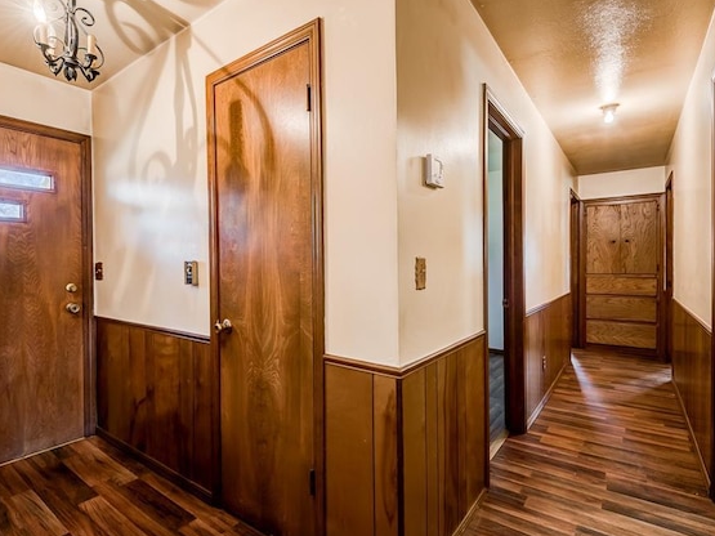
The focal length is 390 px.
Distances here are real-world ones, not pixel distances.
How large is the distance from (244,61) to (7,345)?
236 centimetres

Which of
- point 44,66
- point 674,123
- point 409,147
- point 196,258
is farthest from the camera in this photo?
point 674,123

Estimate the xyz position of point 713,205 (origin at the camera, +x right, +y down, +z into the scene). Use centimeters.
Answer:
(189, -33, 202)

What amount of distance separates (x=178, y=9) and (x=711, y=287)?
3141mm

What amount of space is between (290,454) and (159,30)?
90.6 inches

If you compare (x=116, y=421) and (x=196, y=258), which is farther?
(x=116, y=421)

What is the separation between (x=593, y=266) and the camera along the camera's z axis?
5.34 m

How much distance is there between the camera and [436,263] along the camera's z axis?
1615 mm

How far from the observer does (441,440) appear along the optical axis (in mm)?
1631

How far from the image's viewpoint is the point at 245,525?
1.86 m

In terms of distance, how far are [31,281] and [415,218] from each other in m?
2.66

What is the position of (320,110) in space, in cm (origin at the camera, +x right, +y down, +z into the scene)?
(-14, -62, 153)

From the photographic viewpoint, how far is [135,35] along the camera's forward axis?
221cm

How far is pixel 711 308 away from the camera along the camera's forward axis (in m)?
2.05

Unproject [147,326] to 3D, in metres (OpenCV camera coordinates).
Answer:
(-1.29, 0.36, 2.42)

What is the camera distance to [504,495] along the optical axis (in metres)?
2.07

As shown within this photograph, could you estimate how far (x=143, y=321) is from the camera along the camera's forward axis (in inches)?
97.4

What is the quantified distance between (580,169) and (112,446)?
5842mm

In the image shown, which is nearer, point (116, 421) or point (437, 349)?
point (437, 349)

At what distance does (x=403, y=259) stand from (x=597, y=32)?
6.17 ft

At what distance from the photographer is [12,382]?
254cm

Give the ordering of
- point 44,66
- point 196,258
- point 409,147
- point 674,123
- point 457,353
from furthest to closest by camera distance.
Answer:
point 674,123 > point 44,66 > point 196,258 > point 457,353 > point 409,147
